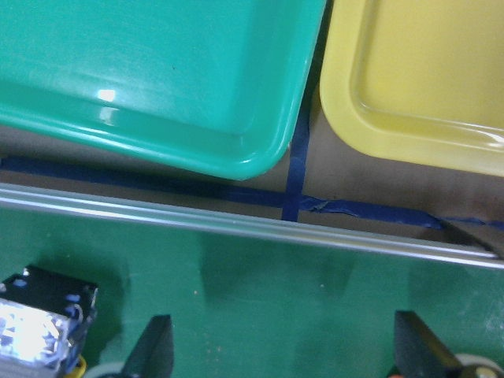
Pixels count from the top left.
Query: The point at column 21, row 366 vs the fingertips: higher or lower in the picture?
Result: Lower
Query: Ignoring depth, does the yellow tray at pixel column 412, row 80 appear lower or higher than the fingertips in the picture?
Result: Higher
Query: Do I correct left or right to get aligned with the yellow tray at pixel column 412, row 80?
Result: Right
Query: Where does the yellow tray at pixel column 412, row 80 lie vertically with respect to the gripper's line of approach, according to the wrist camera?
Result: Up: 113 mm
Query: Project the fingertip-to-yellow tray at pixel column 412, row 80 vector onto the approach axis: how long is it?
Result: 59 mm
